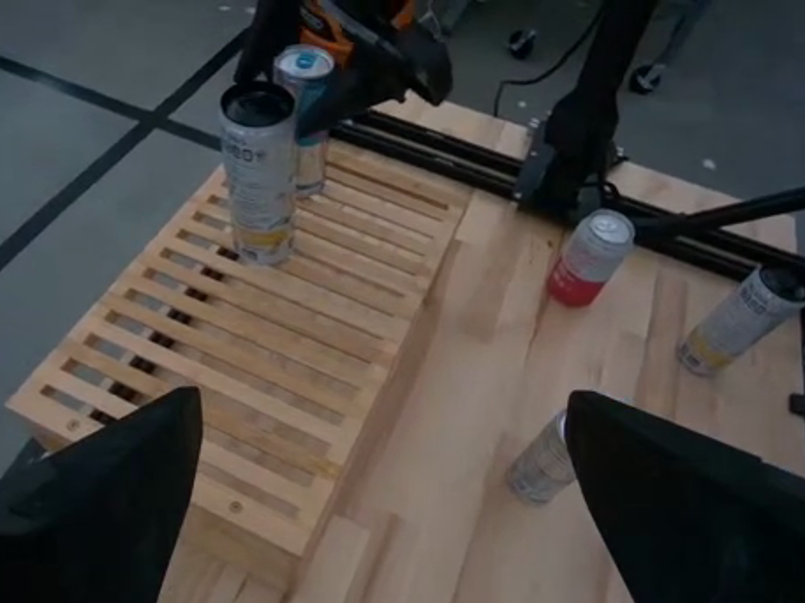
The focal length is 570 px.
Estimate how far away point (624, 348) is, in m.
0.721
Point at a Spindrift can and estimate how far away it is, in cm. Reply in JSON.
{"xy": [601, 240], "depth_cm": 65.8}
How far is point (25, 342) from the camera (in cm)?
155.8
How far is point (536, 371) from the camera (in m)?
0.690
